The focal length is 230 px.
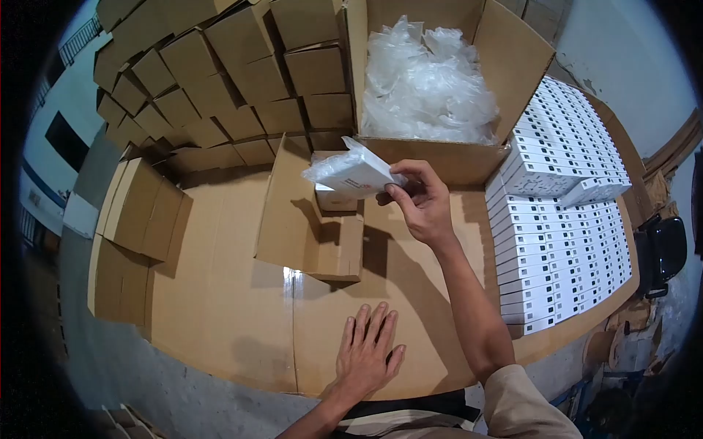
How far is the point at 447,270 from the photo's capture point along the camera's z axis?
0.303m

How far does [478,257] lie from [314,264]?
332 mm

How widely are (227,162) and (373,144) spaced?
15.18 inches

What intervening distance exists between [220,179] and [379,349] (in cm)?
53.1

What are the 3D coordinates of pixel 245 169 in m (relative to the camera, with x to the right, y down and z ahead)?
(-0.305, -0.088, 0.506)

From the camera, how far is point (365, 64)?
0.387 metres

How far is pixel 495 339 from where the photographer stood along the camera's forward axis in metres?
0.255

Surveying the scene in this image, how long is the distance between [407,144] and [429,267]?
235 millimetres

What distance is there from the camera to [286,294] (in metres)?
0.393

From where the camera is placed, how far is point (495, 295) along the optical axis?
1.247ft

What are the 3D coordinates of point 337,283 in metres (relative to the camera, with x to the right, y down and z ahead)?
(-0.054, 0.147, 0.399)

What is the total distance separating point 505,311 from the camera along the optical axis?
0.343 m

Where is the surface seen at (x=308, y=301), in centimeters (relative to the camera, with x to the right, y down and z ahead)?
(-11.1, 18.4, 38.8)

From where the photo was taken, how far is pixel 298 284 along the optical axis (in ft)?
1.319

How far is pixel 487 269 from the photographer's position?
0.409 m

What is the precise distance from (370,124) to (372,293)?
1.006 ft

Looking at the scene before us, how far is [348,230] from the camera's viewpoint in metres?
0.445

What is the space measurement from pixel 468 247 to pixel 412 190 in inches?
8.16
